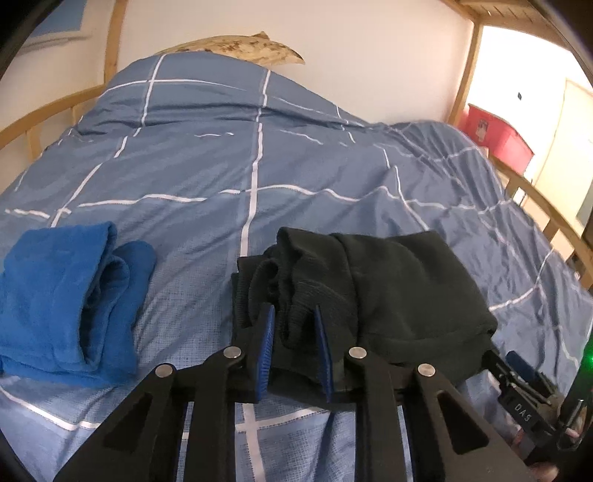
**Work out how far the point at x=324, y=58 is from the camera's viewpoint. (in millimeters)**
roughly 750mm

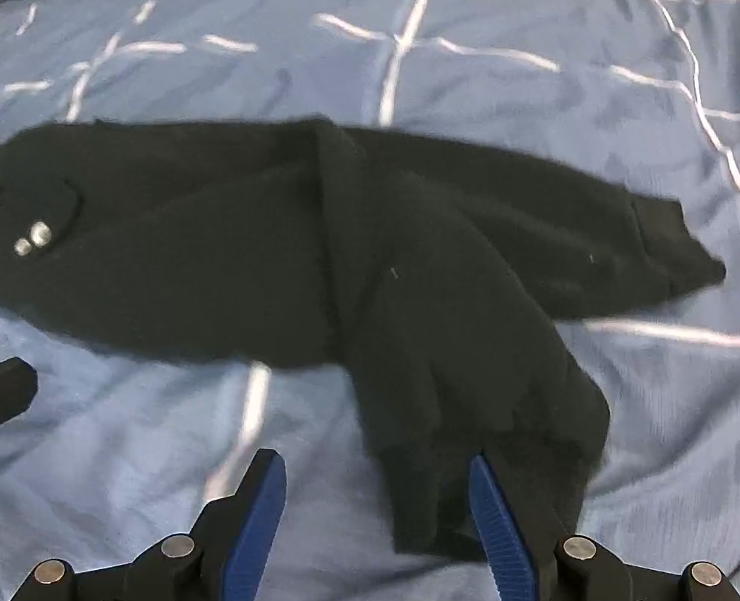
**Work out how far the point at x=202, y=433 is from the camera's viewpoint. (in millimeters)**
roughly 210mm

